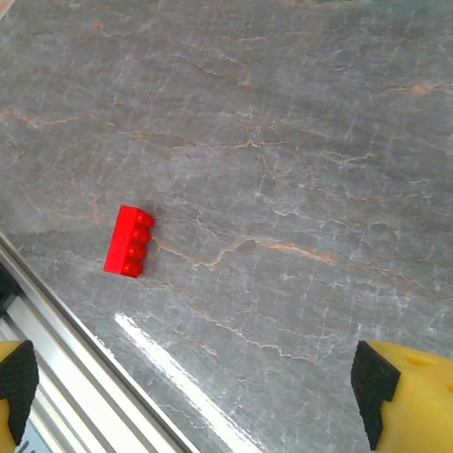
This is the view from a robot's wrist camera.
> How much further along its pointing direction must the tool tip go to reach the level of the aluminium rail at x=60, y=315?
The aluminium rail at x=60, y=315 lies ahead of the gripper tips, along the gripper axis, by 23.9 centimetres.
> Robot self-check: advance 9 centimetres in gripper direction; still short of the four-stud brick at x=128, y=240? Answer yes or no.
yes
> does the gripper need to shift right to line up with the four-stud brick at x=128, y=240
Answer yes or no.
no
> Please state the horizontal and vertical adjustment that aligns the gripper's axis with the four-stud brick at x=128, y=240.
To line the gripper up with the four-stud brick at x=128, y=240 in its own frame, it should move 5.8 centimetres left and 10.4 centimetres down.
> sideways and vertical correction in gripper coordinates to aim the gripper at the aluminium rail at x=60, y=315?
The in-plane displacement from the gripper axis to the aluminium rail at x=60, y=315 amounts to 13.5 centimetres left and 19.4 centimetres down.
